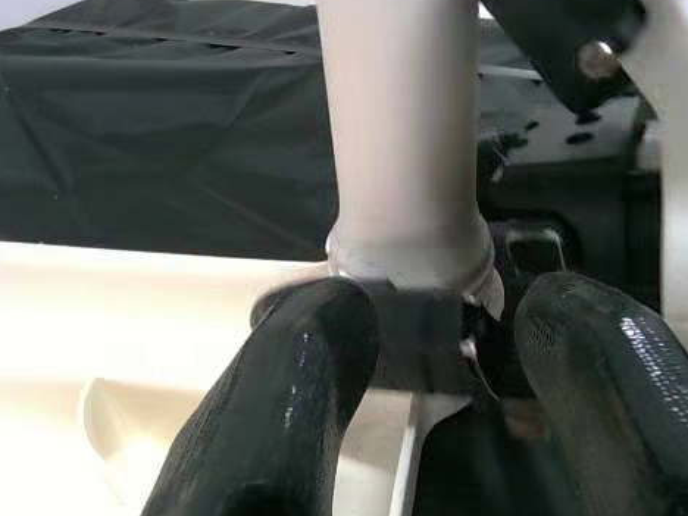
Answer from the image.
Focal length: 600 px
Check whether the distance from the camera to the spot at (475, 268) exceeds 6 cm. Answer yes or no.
Yes

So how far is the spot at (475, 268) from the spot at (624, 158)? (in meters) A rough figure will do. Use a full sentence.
A string stretched from the spot at (475, 268) to the spot at (624, 158) would measure 0.04 m.

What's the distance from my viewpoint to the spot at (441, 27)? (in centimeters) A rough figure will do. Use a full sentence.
The distance between the lens and the spot at (441, 27) is 12 cm.

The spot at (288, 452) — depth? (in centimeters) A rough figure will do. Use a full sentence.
From the viewpoint of this photo, the spot at (288, 452) is 6 cm away.

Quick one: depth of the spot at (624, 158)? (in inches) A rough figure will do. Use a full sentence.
Along the camera's viewing axis, the spot at (624, 158) is 5 in out.

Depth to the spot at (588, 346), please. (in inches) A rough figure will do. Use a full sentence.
Along the camera's viewing axis, the spot at (588, 346) is 3 in out.

